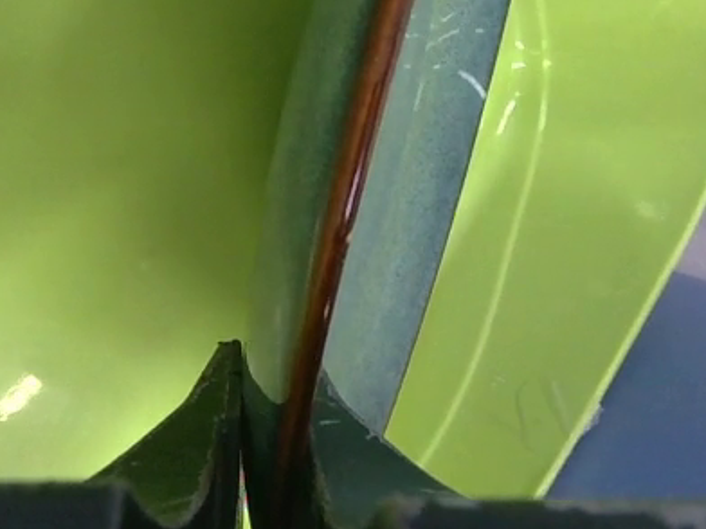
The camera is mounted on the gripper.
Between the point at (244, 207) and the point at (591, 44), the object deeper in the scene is the point at (591, 44).
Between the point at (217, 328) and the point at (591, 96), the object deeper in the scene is the point at (591, 96).
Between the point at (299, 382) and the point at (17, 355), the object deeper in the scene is the point at (17, 355).
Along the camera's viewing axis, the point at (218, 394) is 11.3 cm out.
